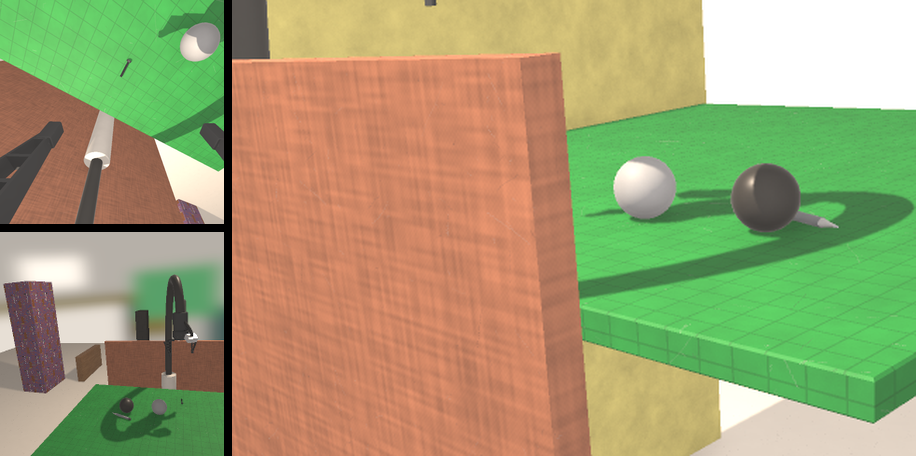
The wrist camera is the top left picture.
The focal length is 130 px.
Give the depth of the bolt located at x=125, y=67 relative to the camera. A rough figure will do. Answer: 292 millimetres
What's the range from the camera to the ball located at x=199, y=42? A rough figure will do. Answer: 208 millimetres
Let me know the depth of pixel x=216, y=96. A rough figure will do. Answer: 315 millimetres
